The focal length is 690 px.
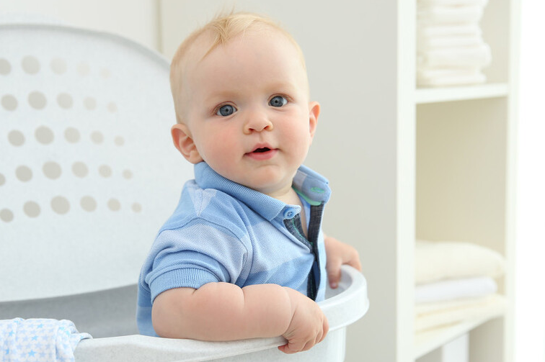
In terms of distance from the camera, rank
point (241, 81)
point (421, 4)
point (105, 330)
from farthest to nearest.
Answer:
point (421, 4), point (105, 330), point (241, 81)

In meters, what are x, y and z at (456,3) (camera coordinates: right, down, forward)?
(0.28, -0.28, 1.12)

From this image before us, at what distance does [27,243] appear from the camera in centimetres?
92

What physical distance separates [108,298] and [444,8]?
0.68m

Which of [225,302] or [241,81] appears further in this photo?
[241,81]

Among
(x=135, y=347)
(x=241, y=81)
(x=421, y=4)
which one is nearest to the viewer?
(x=135, y=347)

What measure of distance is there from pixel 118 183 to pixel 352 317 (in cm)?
46

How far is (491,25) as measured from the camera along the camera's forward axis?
4.03 ft

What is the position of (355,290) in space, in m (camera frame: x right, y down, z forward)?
(0.08, 0.11, 0.69)

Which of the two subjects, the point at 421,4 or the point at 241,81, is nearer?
the point at 241,81

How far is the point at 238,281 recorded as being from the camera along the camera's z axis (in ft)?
2.26

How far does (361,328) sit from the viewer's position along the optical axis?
3.27 ft

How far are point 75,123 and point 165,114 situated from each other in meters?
0.13

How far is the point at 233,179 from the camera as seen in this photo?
0.72m

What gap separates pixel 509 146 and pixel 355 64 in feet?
1.25

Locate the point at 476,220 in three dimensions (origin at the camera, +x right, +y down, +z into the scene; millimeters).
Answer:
(360, 71, 1256)

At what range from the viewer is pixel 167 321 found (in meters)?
0.61

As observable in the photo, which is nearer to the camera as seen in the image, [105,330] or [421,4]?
[105,330]

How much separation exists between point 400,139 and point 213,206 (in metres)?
0.34

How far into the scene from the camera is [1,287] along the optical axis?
883 millimetres

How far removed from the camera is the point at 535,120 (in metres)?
1.44

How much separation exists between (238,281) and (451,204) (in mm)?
709

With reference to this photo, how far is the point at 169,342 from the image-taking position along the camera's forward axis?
551mm
